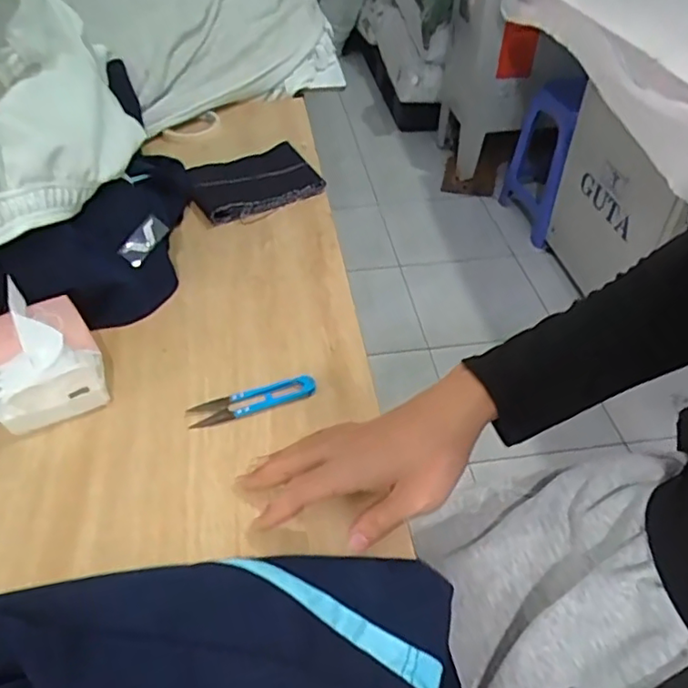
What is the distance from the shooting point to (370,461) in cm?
42.5

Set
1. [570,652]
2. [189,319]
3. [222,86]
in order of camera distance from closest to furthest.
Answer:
[570,652] → [189,319] → [222,86]

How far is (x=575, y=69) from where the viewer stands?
2059 millimetres

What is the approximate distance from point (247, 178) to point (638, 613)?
2.304 feet

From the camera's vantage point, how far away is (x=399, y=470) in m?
0.419

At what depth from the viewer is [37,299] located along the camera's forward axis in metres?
0.606

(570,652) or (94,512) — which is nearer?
(570,652)

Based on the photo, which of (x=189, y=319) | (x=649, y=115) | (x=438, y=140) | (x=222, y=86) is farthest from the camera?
(x=438, y=140)

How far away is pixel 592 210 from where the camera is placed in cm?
172.1

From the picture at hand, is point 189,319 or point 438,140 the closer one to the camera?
point 189,319

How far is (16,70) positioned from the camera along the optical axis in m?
0.598

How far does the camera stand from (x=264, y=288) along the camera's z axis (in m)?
0.698

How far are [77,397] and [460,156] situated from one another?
1.986m

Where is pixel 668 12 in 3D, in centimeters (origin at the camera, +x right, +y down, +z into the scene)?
(87.0, -88.9, 161.3)

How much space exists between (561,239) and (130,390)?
1.642 meters

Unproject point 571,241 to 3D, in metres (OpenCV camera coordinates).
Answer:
(0.700, -0.315, 1.850)

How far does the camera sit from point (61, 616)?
0.401 meters

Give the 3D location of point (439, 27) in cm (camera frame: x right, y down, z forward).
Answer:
(34.3, -114.0, 216.9)

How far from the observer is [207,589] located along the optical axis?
418mm

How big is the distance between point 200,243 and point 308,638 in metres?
0.502

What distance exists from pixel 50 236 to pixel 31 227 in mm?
23

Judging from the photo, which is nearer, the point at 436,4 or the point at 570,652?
the point at 570,652

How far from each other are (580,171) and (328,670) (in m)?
1.702
